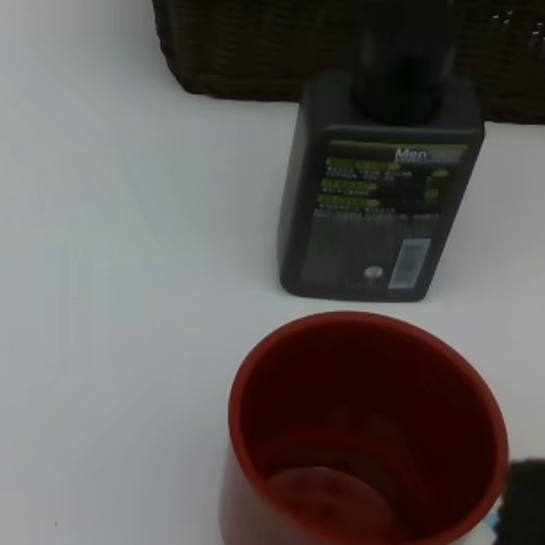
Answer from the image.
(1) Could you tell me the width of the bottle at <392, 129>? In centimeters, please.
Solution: 6.7 cm.
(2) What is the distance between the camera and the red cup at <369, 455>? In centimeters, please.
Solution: 40.3 cm.
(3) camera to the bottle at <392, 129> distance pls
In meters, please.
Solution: 0.398 m.
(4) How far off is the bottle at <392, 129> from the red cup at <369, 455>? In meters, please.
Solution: 0.121 m.
